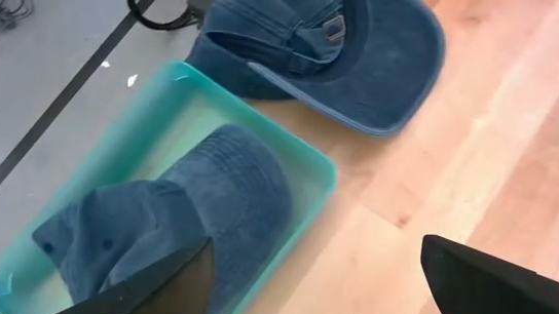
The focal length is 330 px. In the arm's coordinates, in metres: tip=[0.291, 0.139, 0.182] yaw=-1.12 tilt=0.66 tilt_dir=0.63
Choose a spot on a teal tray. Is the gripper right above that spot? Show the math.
Teal tray: pixel (306, 165)
Spot straight below the gripper: (324, 273)
Error right in the picture ≈ -0.010 m
Error up in the picture ≈ 0.084 m
Picture right, in the arm's axes = (cos(yaw), sin(yaw)) = (cos(-1.12), sin(-1.12)) = (0.436, -0.900)
Picture up, in the arm's axes = (-sin(yaw), cos(yaw)) = (0.900, 0.436)
Move = error right × picture right + error up × picture up = -0.010 × (0.436, -0.900) + 0.084 × (0.900, 0.436) = (0.071, 0.046) m
New position = tip + move = (0.291, 0.139) + (0.071, 0.046) = (0.362, 0.185) m
Distance to move = √(0.071² + 0.046²) = 0.085 m
Lined up (within 0.02 m)? 0.085 ≥ 0.02, so no
